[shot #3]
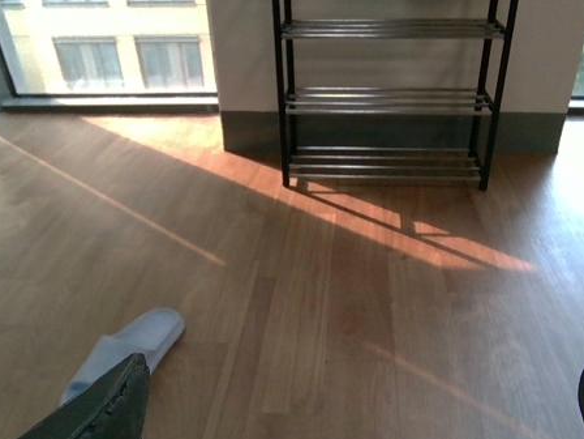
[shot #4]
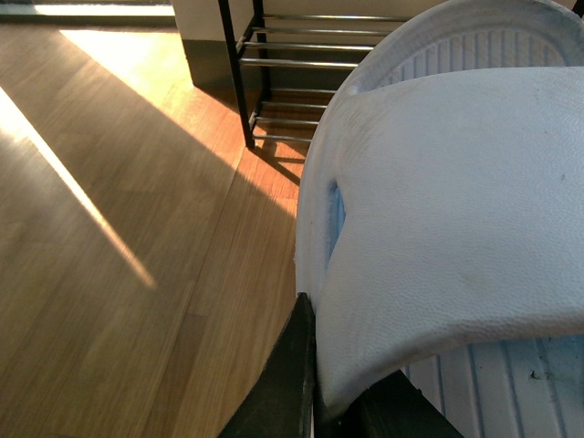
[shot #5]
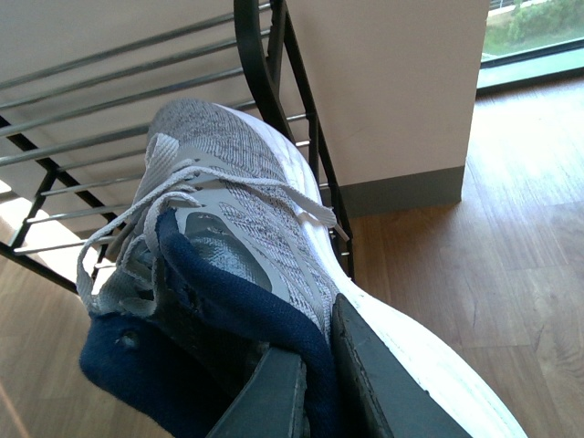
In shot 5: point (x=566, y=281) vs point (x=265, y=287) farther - point (x=566, y=281)
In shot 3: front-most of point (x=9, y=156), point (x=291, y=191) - point (x=291, y=191)
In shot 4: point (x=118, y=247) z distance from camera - 64.6 centimeters
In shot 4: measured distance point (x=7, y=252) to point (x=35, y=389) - 28.5 centimeters
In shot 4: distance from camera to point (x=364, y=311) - 6.4 centimeters
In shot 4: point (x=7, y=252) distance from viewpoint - 65.5 centimeters
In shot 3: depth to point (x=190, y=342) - 84.6 centimeters
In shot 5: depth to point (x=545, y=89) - 87.1 centimeters
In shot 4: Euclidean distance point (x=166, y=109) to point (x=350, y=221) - 92.8 centimeters
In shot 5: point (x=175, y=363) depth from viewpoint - 10.1 centimeters
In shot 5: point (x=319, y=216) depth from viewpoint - 14.7 centimeters
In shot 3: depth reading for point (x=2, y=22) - 179.6 centimeters
